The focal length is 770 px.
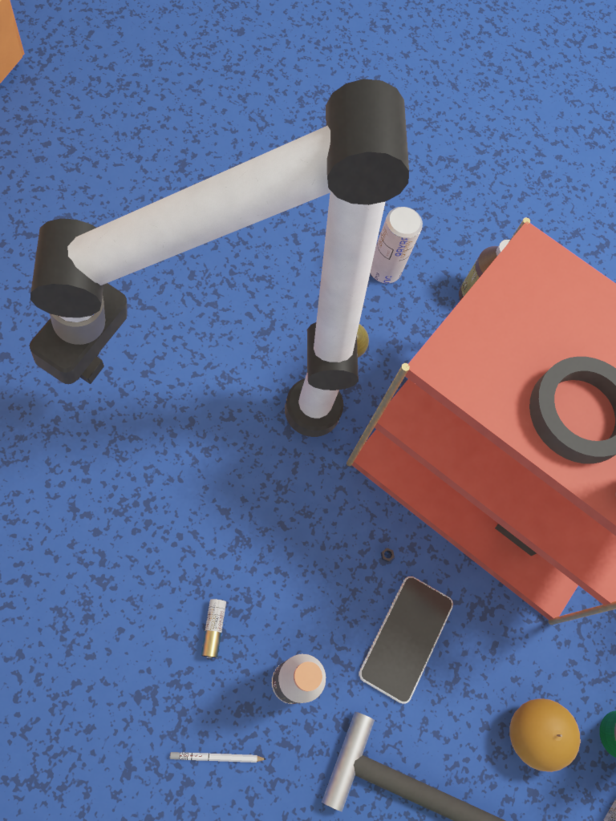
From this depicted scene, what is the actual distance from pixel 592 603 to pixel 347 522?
0.357 metres

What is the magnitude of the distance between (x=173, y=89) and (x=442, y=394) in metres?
0.822

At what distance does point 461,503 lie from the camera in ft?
3.537

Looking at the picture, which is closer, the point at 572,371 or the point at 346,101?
the point at 346,101

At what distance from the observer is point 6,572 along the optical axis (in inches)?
38.79

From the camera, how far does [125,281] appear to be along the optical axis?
1.158 meters

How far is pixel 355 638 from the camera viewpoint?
101.0 cm

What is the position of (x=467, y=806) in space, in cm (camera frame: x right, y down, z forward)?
(19.3, 48.0, 93.2)

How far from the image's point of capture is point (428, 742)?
97.5cm

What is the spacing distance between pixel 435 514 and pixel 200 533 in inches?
12.74

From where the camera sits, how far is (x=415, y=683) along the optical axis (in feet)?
3.251

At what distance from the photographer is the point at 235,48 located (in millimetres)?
1351

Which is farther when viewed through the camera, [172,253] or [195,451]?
[195,451]

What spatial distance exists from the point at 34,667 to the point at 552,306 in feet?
2.459

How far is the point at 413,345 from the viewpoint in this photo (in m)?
1.180

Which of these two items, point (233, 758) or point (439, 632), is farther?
point (439, 632)

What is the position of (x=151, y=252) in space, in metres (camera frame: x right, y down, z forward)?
(-0.134, -0.135, 0.656)
